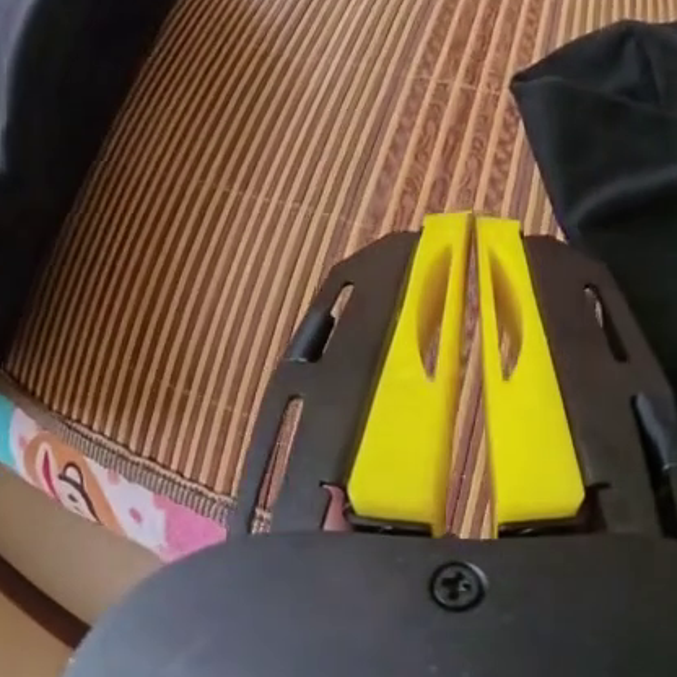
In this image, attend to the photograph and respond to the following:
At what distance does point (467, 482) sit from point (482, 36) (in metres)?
0.235

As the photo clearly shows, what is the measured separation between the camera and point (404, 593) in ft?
0.176

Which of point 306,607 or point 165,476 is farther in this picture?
point 165,476

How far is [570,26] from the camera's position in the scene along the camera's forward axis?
0.660ft

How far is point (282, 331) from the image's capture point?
0.217m

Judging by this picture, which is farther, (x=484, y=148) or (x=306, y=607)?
(x=484, y=148)

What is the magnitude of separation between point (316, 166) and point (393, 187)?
0.136 feet

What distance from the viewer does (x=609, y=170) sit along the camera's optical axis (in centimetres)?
17.6

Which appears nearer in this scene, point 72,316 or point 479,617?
point 479,617

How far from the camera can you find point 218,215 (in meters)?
0.231

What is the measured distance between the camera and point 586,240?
178mm

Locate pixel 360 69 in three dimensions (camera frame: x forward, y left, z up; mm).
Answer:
(225, -5, 145)

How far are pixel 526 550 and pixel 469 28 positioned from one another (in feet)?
0.866

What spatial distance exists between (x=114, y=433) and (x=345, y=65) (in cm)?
22.9

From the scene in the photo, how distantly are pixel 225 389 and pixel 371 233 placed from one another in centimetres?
10.0

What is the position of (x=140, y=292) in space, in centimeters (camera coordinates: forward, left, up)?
(23.8, 10.4, 2.0)

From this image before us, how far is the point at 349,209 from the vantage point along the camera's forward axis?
21.7cm

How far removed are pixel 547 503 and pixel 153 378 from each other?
0.673 feet

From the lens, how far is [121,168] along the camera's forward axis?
9.83 inches

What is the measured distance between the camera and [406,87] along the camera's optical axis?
0.718ft

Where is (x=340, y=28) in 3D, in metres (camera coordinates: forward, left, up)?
(0.233, 0.008, 0.178)
